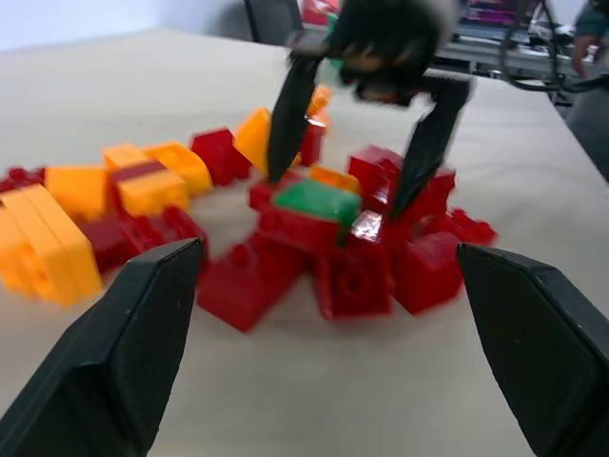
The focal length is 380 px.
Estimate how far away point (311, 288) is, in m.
0.19
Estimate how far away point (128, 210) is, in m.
0.20
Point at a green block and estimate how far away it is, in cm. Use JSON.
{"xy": [311, 197], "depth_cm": 19.3}
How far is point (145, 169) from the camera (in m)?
0.21
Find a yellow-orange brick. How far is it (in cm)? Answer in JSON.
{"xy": [79, 189], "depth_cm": 20.6}
